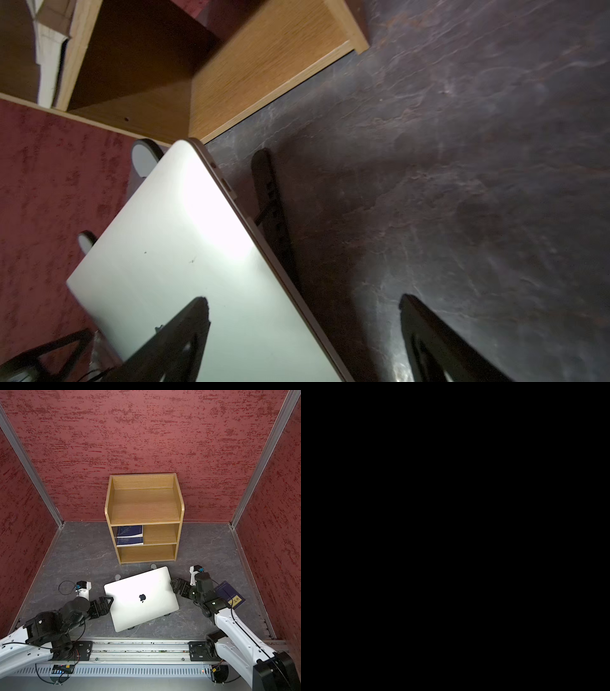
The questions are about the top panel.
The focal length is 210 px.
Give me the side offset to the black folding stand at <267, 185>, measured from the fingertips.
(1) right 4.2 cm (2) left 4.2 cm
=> (2) left 4.2 cm
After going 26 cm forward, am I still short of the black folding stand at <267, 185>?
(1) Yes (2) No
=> (2) No
